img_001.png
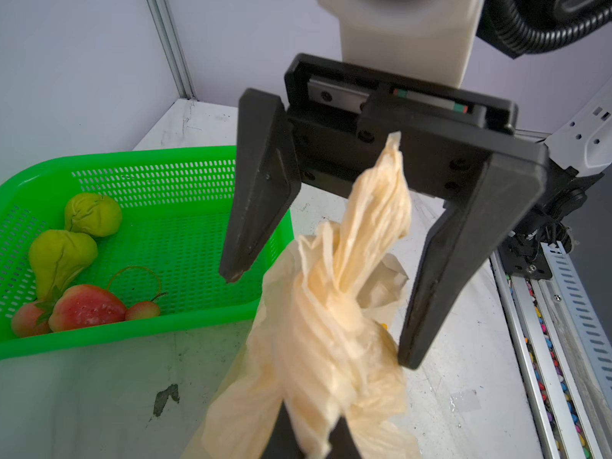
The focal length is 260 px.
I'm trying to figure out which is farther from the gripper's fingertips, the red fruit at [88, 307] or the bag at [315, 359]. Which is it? the red fruit
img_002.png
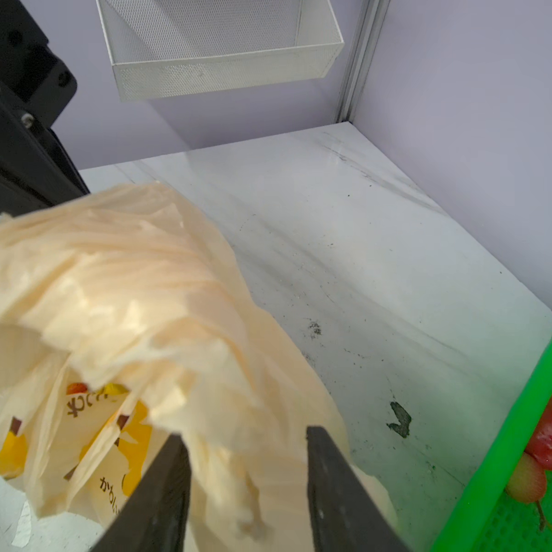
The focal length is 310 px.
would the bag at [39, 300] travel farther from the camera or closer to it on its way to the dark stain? farther
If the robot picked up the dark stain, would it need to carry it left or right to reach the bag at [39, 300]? left
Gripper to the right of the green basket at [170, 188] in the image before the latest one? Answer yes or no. yes
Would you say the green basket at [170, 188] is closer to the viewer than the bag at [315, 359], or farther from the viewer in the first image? farther
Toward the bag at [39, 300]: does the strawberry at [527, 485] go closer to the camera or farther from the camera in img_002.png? closer
